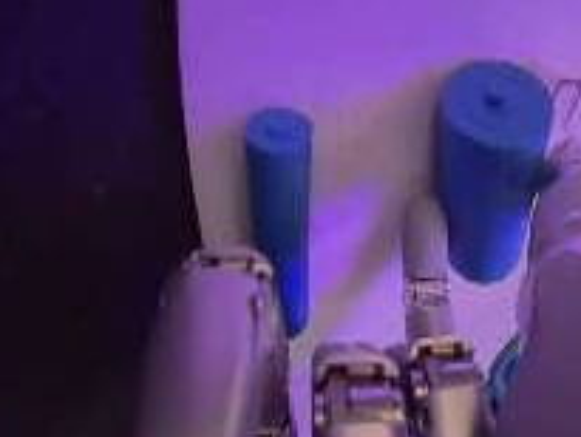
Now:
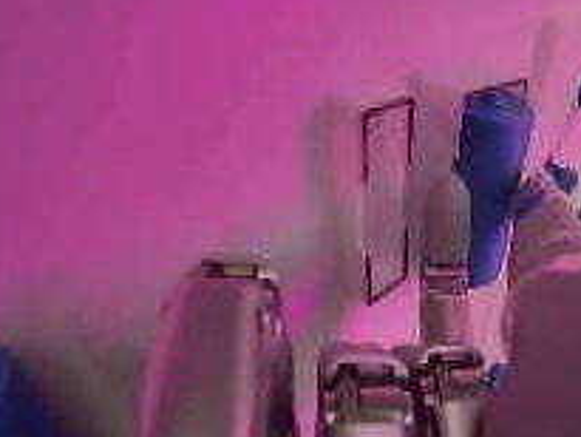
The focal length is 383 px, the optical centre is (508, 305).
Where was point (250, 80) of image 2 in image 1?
[502, 23]
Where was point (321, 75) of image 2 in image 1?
[534, 40]
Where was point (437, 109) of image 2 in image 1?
out of view
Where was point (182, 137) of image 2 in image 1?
[455, 38]
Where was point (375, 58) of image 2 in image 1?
[562, 43]
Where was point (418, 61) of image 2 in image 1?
out of view
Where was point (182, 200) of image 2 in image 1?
[437, 80]
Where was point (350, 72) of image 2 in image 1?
[547, 46]
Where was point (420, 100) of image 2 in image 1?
out of view
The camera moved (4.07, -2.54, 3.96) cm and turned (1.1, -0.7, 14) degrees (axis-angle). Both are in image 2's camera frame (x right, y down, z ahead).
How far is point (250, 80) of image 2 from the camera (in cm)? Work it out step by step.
Same point in image 1: (502, 23)
Lens distortion: too large to triangulate
Depth ≈ 6.9 cm
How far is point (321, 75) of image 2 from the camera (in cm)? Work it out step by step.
Same point in image 1: (534, 40)
Lens distortion: too large to triangulate
Depth ≈ 8.5 cm
